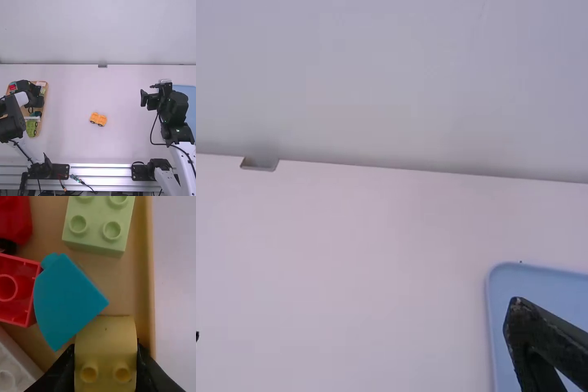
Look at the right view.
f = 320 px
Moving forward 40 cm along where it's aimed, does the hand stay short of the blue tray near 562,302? No.
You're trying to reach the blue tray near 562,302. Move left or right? Right.
